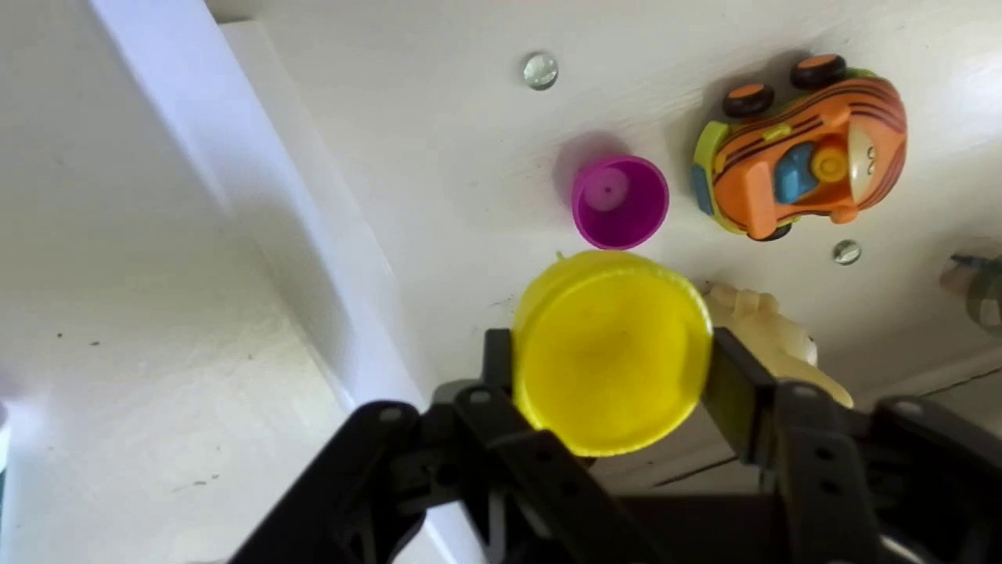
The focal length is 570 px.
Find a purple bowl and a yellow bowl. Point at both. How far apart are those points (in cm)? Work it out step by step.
Purple bowl: at (621, 203), depth ≈ 38.5 cm
Yellow bowl: at (614, 361), depth ≈ 16.6 cm
Gap in the image plane ≈ 9.0 cm
Depth gap = 38.5 - 16.6 = 21.9 cm
Straight-line distance = √(gap in the image plane² + depth gap²) = √(9.0² + 21.9²) = 23.7 cm
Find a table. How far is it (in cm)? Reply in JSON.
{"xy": [438, 103], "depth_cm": 34.7}
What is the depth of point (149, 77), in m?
0.135
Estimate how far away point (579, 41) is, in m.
0.339
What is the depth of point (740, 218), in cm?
35.3
